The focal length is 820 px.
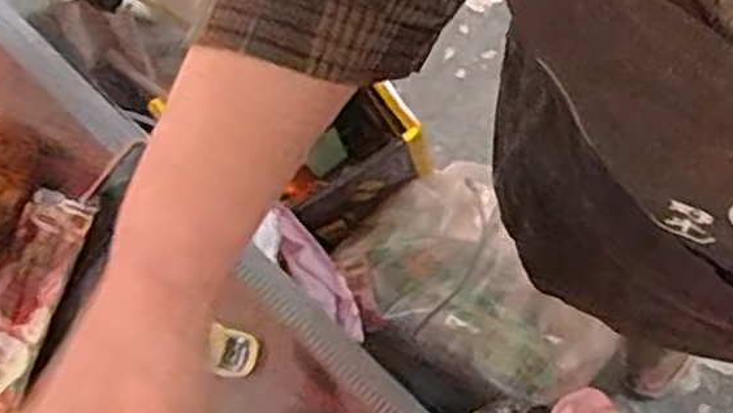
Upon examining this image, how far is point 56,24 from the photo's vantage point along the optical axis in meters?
0.960

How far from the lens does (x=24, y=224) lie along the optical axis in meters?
0.530

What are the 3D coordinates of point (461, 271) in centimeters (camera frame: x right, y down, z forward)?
(11.9, 7.9, 99.2)

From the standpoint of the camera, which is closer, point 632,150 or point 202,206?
point 632,150

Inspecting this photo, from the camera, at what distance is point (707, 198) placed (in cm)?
25.1

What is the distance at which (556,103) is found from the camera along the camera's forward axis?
473mm

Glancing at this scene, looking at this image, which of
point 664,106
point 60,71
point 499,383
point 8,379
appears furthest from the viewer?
point 499,383

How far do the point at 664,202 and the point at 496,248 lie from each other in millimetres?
744

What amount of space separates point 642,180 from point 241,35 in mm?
167

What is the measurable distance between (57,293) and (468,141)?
0.833 m

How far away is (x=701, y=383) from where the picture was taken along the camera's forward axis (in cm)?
108.8

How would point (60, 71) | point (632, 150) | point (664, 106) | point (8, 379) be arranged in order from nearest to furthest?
point (664, 106)
point (632, 150)
point (8, 379)
point (60, 71)

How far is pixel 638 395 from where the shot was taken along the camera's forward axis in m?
1.109

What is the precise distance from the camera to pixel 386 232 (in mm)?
1058

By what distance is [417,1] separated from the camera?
1.205 feet

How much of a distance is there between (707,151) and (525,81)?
307 millimetres

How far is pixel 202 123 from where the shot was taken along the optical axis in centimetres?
34.2

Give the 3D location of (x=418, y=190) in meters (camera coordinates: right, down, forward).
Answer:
(0.074, -0.021, 1.086)

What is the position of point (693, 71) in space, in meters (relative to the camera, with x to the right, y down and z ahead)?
(0.084, -0.035, 0.199)

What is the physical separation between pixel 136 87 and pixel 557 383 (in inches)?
24.92

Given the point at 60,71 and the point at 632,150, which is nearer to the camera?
the point at 632,150

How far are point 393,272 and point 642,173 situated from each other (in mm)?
717

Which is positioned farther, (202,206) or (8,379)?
(8,379)
